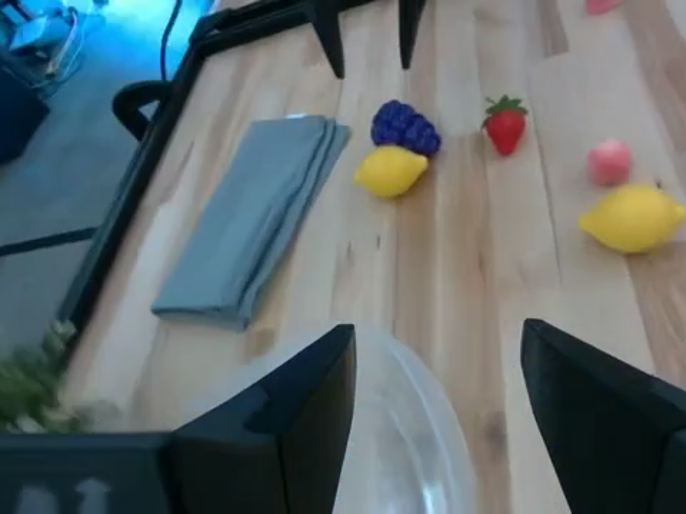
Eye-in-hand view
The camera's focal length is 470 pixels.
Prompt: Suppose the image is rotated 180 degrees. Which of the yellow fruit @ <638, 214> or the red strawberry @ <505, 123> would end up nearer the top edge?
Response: the yellow fruit

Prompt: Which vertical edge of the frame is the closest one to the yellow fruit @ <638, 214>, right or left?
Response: right

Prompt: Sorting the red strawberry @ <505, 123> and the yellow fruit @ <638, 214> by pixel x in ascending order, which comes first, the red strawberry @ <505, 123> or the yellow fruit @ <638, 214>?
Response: the red strawberry

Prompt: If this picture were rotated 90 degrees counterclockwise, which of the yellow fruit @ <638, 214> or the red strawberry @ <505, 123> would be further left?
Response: the red strawberry

